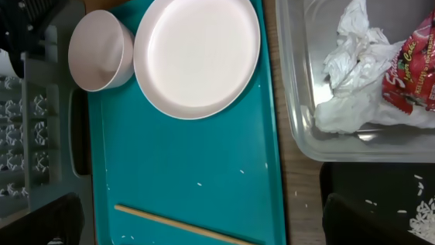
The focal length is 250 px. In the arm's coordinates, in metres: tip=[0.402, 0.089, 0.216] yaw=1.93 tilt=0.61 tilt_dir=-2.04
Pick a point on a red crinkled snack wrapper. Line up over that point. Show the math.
Red crinkled snack wrapper: at (421, 68)
Where the gripper would land: (283, 146)
Error right in the picture: about 0.116 m
Error up in the picture: about 0.075 m
Picture right, in the arm's axes = (cos(yaw), sin(yaw)) = (cos(1.93), sin(1.93)) = (-0.352, 0.936)
Picture up, in the arm's axes = (-sin(yaw), cos(yaw)) = (-0.936, -0.352)
Move = error right * picture right + error up * picture up = 0.116 * (-0.352, 0.936) + 0.075 * (-0.936, -0.352) = (-0.111, 0.082) m
Target = tip + move = (0.402, 0.089) + (-0.111, 0.082) = (0.291, 0.171) m
Distance to move = sqrt((-0.111)^2 + 0.082^2) = 0.138 m
Lined up before moving (within 0.02 m)? 0.138 >= 0.02, so no
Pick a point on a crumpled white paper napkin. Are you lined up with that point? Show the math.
Crumpled white paper napkin: at (351, 61)
Where the gripper would land: (283, 146)
Error right in the picture: about 0.064 m
Error up in the picture: about 0.082 m
Picture right, in the arm's axes = (cos(yaw), sin(yaw)) = (cos(1.93), sin(1.93)) = (-0.352, 0.936)
Picture up, in the arm's axes = (-sin(yaw), cos(yaw)) = (-0.936, -0.352)
Move = error right * picture right + error up * picture up = 0.064 * (-0.352, 0.936) + 0.082 * (-0.936, -0.352) = (-0.099, 0.031) m
Target = tip + move = (0.402, 0.089) + (-0.099, 0.031) = (0.303, 0.120) m
Distance to move = sqrt((-0.099)^2 + 0.031^2) = 0.104 m
Lined up (within 0.02 m)? 0.104 >= 0.02, so no
